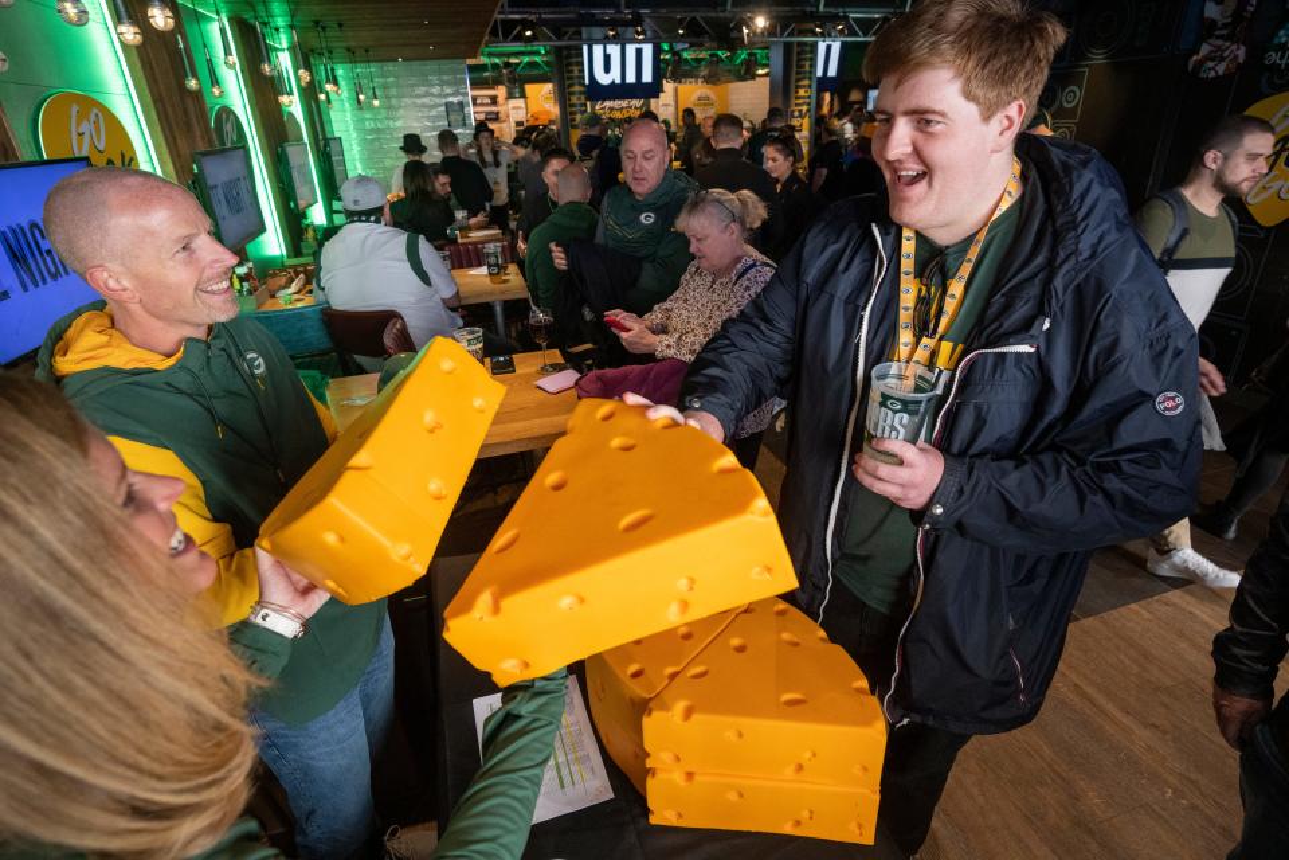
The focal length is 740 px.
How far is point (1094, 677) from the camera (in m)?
1.84
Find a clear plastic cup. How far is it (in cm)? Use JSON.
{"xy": [900, 406], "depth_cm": 86.4}
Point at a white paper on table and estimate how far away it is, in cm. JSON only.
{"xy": [567, 758], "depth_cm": 97.2}
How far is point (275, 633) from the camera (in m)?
0.88
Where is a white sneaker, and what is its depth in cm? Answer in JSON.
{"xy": [1190, 569], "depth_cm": 216.8}
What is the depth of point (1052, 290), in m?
0.93
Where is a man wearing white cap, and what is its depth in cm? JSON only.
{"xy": [387, 266], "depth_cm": 259.8}
